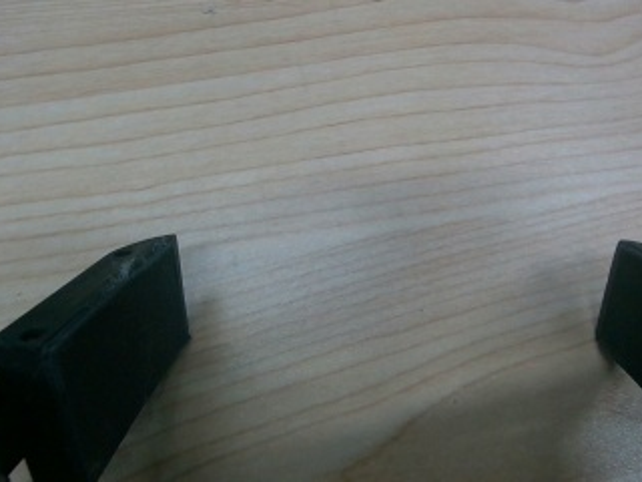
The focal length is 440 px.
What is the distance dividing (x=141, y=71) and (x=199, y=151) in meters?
0.04

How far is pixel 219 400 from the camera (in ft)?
0.31

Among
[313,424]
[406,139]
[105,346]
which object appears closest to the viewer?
[105,346]

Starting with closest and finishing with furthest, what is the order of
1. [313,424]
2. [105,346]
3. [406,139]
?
[105,346] < [313,424] < [406,139]

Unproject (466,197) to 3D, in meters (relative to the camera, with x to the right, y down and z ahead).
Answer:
(0.038, -0.011, 0.110)

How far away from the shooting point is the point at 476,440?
0.09 meters

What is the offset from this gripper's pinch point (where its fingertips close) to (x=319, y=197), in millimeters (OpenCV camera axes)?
(-18, -19, 1)

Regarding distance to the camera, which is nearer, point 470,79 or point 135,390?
point 135,390

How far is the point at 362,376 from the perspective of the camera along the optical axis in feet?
0.31

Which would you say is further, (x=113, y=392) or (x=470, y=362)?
(x=470, y=362)

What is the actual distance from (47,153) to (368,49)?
0.322 feet

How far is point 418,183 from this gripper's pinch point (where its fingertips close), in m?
0.02

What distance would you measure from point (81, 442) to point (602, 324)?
0.332 feet

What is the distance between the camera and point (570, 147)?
115 mm

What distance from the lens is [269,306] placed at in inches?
4.02

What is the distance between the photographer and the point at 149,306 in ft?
0.25

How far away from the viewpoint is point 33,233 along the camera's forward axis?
11.5 cm

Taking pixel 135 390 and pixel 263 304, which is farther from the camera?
pixel 263 304

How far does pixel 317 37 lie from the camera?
0.456 feet

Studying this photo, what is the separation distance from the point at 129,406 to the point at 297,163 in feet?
0.23

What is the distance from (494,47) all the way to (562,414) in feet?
0.35

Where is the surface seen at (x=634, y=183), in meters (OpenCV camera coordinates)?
(0.083, -0.015, 0.109)

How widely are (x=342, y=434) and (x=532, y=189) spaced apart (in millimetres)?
76

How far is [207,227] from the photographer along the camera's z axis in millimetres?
112

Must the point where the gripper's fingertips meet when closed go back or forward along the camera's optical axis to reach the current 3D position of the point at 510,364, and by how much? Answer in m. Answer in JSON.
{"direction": "back", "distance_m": 0.021}

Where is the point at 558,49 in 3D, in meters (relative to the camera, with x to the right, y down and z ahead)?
(0.074, -0.060, 0.130)

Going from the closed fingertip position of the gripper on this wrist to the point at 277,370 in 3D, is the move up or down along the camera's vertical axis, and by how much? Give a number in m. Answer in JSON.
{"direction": "down", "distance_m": 0.021}
